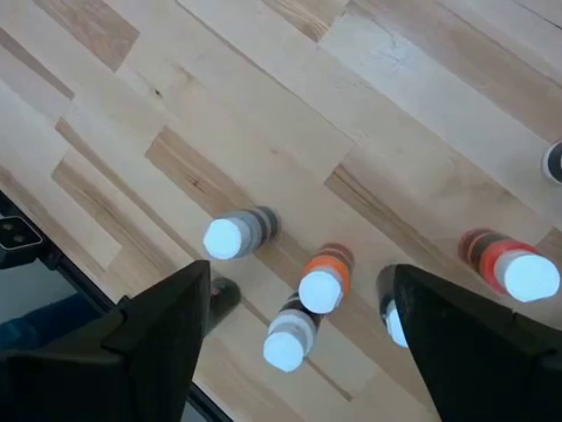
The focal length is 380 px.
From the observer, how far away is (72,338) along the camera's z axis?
0.202 feet

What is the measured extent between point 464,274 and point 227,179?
0.216 m

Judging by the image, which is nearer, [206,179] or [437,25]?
[437,25]

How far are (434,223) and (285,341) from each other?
0.159 m

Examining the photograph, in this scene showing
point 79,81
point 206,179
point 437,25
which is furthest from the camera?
point 79,81

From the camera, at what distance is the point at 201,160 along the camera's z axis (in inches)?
13.90

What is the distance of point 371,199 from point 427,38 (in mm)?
135

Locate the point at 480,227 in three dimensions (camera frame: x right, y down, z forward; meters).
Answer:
(0.158, 0.013, 0.305)

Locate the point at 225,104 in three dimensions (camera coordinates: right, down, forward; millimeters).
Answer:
(-51, -96, 344)

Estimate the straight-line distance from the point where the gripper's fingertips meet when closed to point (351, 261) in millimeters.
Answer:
211

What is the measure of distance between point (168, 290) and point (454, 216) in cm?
27.9

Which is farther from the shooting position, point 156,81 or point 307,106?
point 156,81

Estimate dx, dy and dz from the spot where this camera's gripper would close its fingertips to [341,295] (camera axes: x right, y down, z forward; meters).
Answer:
(0.030, 0.033, 0.127)

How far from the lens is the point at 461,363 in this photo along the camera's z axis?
0.076 metres

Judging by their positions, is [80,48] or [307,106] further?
[80,48]

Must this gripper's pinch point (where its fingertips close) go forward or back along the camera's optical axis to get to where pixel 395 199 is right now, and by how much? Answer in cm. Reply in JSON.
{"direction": "forward", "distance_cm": 20.9}

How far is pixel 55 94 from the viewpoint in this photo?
0.383 metres

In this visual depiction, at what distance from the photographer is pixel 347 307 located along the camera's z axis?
0.333 meters

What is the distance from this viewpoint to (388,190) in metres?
0.319

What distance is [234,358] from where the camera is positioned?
360 mm

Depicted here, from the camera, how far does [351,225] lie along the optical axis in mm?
327

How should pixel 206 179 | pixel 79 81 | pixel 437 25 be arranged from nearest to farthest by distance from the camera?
pixel 437 25 < pixel 206 179 < pixel 79 81

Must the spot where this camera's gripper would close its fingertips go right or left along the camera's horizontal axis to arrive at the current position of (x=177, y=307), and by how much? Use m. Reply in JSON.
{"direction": "left", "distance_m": 0.028}

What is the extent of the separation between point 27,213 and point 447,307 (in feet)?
1.469

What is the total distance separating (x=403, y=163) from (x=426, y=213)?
4.5 centimetres

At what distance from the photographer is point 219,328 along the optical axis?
361 millimetres

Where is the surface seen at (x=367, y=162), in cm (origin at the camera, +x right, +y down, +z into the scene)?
(7.2, -4.1, 32.1)
